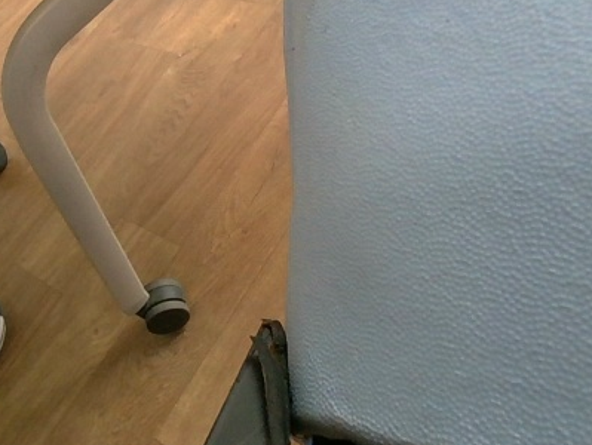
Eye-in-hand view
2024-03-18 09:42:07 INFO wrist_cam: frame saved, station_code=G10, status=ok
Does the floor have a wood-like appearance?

Yes, the floor has a brown wood-like appearance.

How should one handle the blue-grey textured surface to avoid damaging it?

Gently, avoiding sharp tools.

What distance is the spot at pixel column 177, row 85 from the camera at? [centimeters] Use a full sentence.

The distance between the lens and the spot at pixel column 177, row 85 is 91.8 cm.

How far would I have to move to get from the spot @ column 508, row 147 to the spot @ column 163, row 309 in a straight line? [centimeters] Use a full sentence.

The Euclidean distance from the spot @ column 508, row 147 to the spot @ column 163, row 309 measures 60.9 cm.

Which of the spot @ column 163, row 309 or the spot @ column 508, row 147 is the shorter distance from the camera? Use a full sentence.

Comparing the spot @ column 163, row 309 and the spot @ column 508, row 147, the smaller distance from the camera belongs to the spot @ column 508, row 147.

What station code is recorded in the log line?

Station code G10

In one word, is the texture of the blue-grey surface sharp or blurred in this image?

Sharp

